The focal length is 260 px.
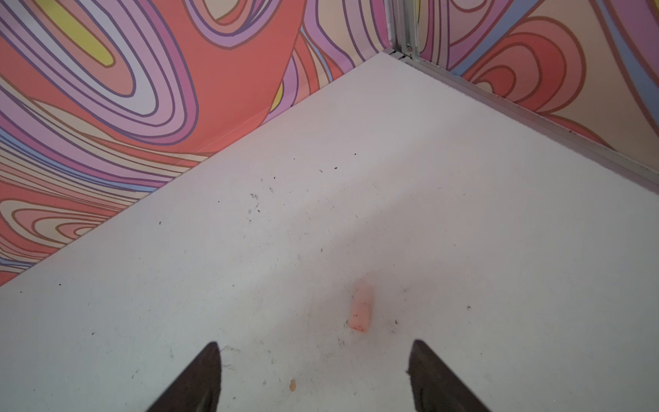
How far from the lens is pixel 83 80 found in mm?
356

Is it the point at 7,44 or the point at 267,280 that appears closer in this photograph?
the point at 267,280

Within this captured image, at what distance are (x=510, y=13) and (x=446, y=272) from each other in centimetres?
29.7

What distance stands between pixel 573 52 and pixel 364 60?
12.33 inches

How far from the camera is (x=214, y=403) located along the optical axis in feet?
0.273

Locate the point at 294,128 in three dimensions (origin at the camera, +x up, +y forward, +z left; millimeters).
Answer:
(119, 421, 60)

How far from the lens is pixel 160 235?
374 mm

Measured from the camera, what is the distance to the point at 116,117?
39.8cm

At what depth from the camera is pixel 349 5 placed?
440 mm

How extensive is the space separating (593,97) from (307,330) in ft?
1.179

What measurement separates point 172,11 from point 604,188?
1.729 feet

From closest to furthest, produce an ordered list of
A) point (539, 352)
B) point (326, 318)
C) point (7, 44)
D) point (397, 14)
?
1. point (539, 352)
2. point (326, 318)
3. point (7, 44)
4. point (397, 14)

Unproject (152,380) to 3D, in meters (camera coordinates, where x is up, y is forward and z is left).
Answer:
(-0.166, 0.246, 0.181)

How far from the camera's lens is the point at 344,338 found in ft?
0.715

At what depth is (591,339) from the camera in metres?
0.177

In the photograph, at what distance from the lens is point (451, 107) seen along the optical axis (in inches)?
13.20

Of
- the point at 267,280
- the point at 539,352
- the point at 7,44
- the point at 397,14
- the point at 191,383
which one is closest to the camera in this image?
the point at 191,383

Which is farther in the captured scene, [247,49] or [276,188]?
[247,49]

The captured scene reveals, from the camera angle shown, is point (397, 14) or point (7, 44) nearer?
point (7, 44)

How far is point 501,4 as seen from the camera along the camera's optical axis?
321 mm

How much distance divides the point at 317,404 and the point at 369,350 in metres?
0.056

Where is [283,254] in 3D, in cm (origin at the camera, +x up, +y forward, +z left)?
(-5.1, 28.6, 5.4)

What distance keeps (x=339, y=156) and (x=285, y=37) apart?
23.4 centimetres
